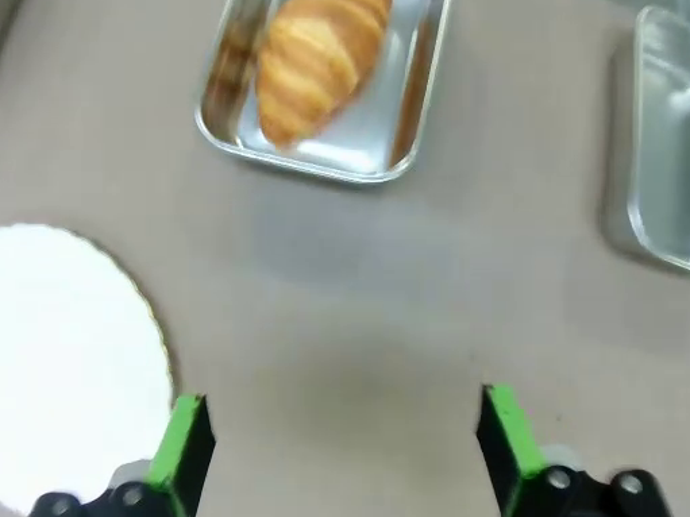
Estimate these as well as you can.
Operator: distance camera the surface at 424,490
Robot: 303 millimetres
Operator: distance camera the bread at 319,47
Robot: 214 millimetres
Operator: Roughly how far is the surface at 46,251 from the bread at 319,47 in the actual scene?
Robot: 224 millimetres
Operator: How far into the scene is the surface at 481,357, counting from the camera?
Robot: 308 millimetres
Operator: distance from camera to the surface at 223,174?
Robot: 308 millimetres
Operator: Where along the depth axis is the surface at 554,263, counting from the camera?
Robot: 313 millimetres
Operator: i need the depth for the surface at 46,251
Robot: 287 millimetres
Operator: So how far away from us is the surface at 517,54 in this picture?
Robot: 318 millimetres
